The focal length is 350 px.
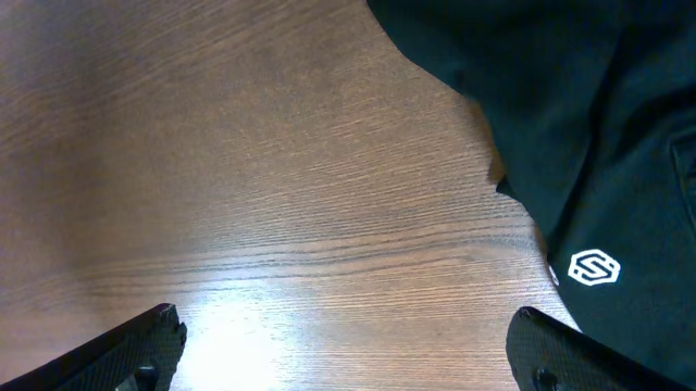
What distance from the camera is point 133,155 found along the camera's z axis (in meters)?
0.298

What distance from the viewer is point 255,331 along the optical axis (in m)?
0.307

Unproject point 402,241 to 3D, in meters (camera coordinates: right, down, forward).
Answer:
(0.039, 0.032, 0.240)

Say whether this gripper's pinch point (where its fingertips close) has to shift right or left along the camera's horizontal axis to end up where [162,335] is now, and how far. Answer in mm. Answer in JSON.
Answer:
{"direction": "left", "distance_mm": 44}

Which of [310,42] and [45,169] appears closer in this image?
[310,42]

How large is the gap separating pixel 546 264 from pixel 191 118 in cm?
26.5

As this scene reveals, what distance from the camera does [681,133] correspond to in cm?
15.2

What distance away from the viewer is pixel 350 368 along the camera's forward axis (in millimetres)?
284

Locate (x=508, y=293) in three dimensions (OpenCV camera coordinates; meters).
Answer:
(0.105, 0.064, 0.226)

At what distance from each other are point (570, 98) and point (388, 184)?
10.9cm

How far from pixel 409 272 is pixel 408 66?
0.134m

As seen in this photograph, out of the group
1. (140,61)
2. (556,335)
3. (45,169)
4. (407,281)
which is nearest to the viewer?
(556,335)

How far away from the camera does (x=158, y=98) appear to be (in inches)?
10.77

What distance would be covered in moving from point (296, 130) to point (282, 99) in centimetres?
2.3

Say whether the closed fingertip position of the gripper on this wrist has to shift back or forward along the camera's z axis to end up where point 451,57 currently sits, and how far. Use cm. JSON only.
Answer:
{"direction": "forward", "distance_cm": 8.3}

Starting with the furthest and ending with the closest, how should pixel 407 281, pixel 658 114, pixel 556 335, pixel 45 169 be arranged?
1. pixel 45 169
2. pixel 407 281
3. pixel 658 114
4. pixel 556 335

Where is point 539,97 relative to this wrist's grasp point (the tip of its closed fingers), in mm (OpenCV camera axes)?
(93, -81, 71)

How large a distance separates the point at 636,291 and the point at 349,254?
0.543 feet

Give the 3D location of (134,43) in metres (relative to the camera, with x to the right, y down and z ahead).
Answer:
(-0.161, -0.116, 0.268)

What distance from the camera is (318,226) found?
0.258m

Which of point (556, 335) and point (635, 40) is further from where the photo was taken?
point (635, 40)

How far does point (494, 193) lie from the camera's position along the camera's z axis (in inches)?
8.35

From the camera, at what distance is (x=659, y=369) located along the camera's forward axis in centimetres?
19.1

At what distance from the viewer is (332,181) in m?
0.244

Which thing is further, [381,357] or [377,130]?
[381,357]

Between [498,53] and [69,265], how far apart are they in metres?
0.440

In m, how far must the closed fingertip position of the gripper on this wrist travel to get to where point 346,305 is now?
0.181
